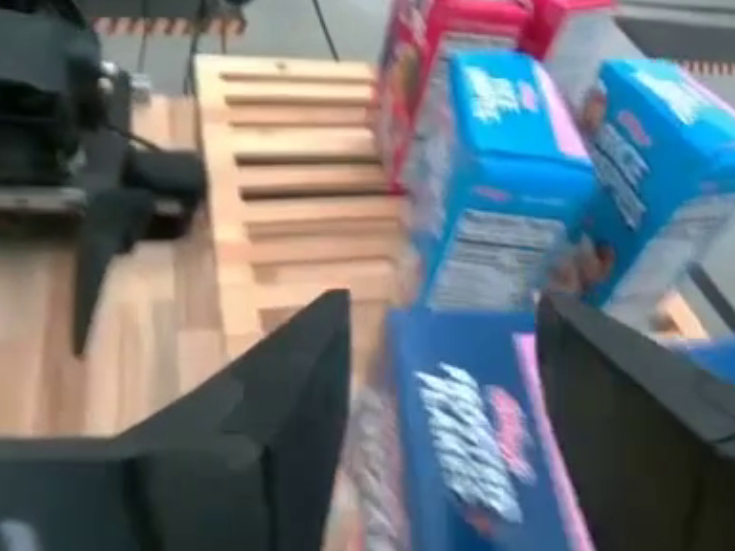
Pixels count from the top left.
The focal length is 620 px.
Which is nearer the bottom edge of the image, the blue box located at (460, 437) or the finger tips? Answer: the blue box located at (460, 437)
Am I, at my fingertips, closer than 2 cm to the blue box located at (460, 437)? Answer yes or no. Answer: no
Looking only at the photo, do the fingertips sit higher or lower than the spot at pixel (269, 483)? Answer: higher
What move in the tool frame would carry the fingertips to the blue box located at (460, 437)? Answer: 0.5 cm to the right, 3.2 cm down, 0.6 cm forward
